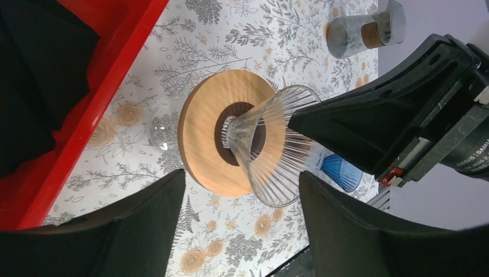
Is the red tray at (121, 19) left or right of the robot hand?
Answer:
Left.
how far forward along the tool axis is the red tray at (121, 19) relative to the finger tips
Answer:
21.0 cm.
